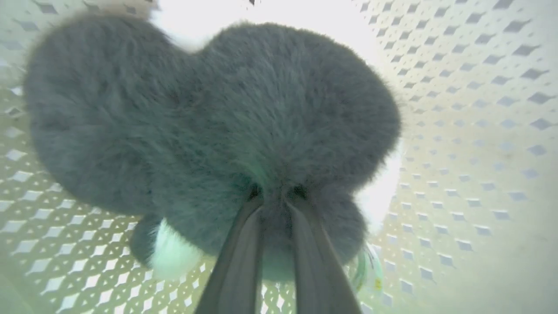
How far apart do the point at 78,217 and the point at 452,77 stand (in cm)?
26.8

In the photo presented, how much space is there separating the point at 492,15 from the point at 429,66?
2.05 inches

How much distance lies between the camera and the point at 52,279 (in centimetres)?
10.6

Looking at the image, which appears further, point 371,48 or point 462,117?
point 371,48

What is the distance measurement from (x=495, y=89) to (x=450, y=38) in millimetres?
43

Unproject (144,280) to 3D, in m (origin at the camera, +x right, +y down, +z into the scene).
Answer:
(-0.092, 0.090, 0.145)

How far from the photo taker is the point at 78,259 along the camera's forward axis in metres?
0.121

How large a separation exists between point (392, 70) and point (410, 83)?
0.071 ft

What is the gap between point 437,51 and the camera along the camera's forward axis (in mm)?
147

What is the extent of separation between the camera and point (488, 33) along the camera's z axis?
0.113 metres

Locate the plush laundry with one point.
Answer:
(209,114)

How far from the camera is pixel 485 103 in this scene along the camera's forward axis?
0.419ft

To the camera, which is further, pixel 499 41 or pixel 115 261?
pixel 115 261

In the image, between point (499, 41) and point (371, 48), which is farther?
point (371, 48)

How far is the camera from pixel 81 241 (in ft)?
0.417

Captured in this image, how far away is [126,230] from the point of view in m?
0.154

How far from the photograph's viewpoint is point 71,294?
110 millimetres

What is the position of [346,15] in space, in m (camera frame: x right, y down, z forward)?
(0.065, -0.127, 0.193)
